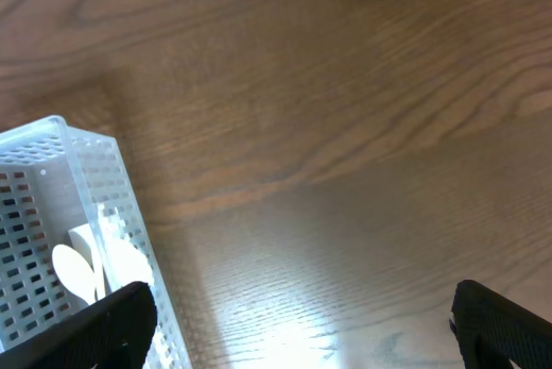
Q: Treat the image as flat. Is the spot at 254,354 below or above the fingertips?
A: below
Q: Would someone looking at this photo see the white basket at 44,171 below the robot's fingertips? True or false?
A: false
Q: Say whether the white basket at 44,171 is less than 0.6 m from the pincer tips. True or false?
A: true
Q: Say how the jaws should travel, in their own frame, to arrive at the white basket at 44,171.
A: left 0.279 m, then down 0.074 m, then forward 0.271 m
